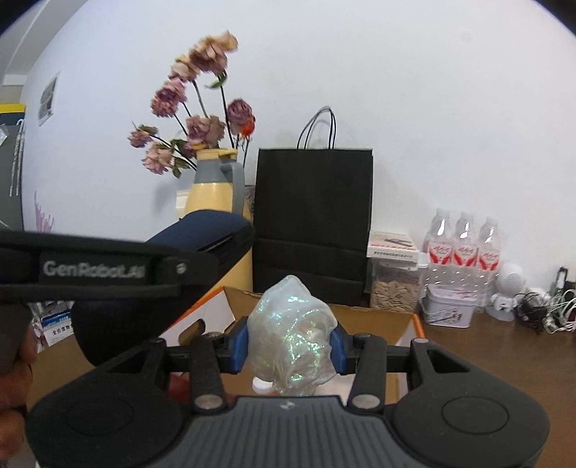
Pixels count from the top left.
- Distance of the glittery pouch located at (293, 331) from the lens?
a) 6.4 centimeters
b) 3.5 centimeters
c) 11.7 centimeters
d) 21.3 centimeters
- c) 11.7 centimeters
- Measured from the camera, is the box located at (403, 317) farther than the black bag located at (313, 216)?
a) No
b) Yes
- a) No
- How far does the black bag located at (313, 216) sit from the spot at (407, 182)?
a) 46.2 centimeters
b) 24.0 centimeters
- b) 24.0 centimeters
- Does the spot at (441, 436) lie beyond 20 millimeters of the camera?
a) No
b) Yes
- b) Yes
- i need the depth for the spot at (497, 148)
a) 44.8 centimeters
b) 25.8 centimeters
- a) 44.8 centimeters
